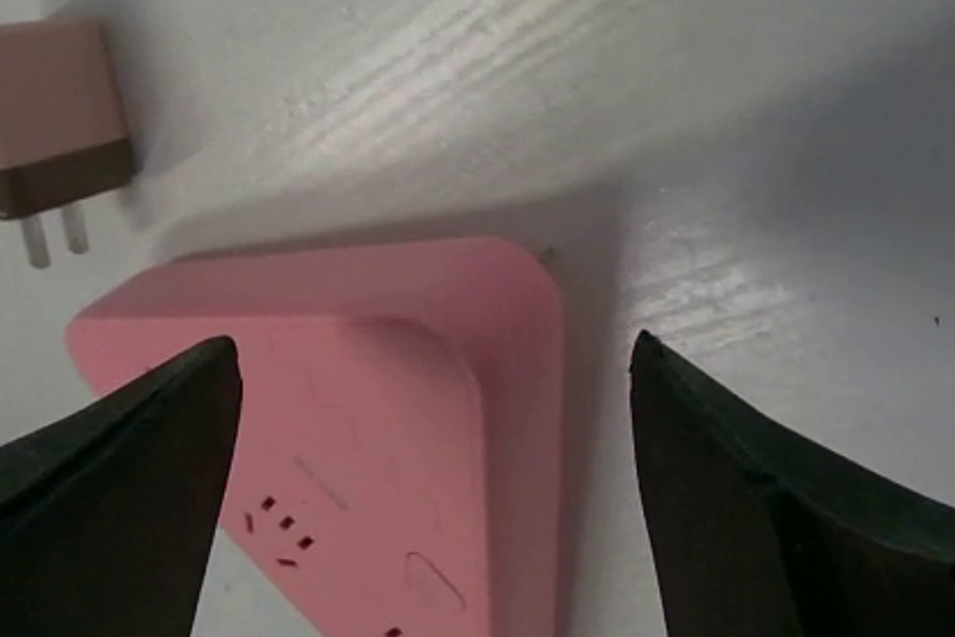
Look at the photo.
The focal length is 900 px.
Operator: In 3D, how far are the fingertips from the pink plastic two-port charger block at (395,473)? Tell me briefly.
Robot: Distance is 3.8cm.
